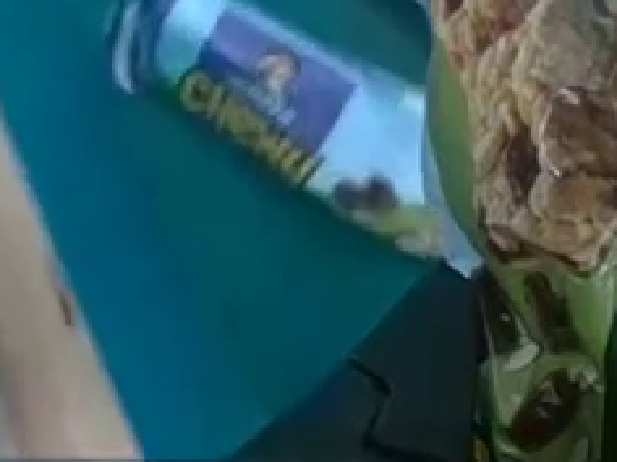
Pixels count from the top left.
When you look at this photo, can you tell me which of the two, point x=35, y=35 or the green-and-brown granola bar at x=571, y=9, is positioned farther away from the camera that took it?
point x=35, y=35
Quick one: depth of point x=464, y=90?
8 cm
